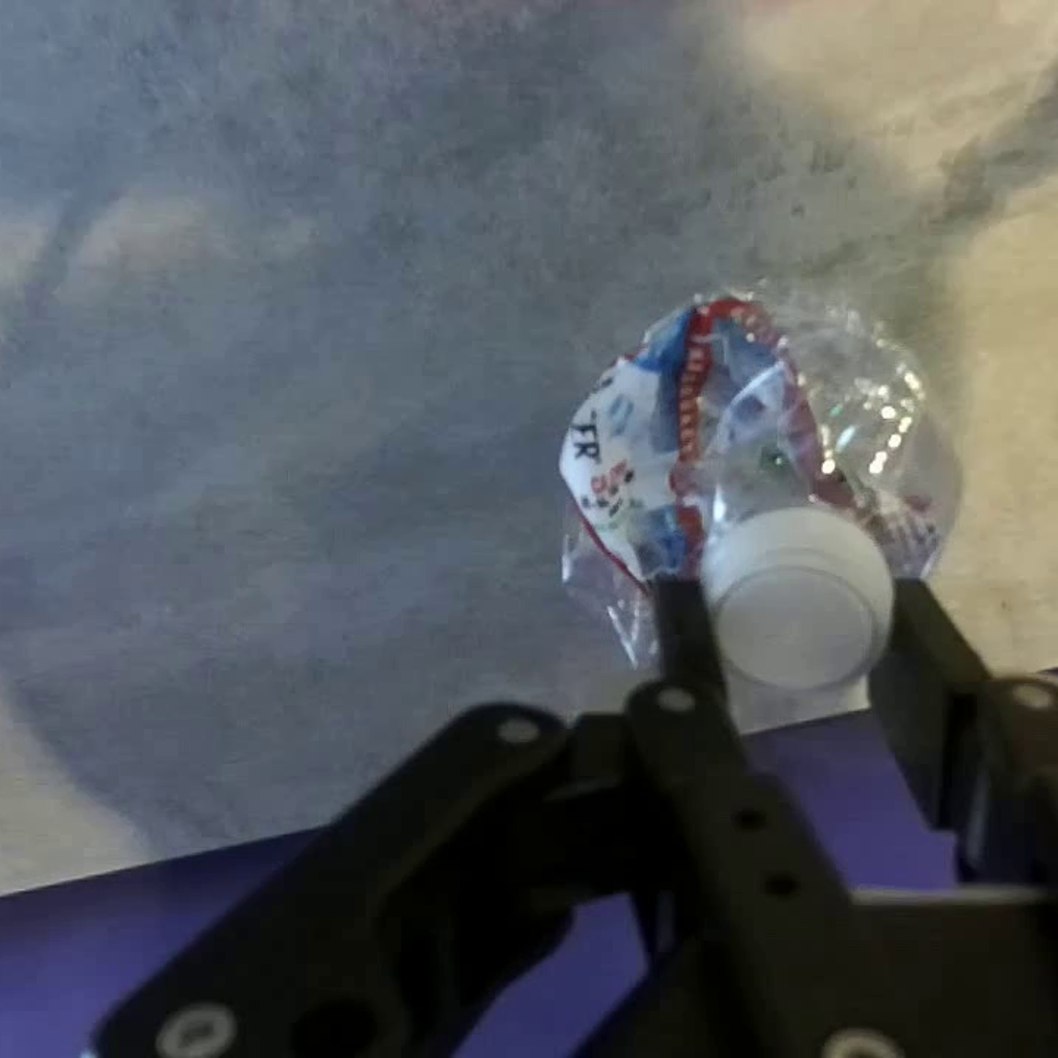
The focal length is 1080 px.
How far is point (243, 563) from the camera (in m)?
0.28
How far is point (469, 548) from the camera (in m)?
0.27
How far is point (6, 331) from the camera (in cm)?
24.5
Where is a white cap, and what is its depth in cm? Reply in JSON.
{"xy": [795, 570], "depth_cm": 15.2}
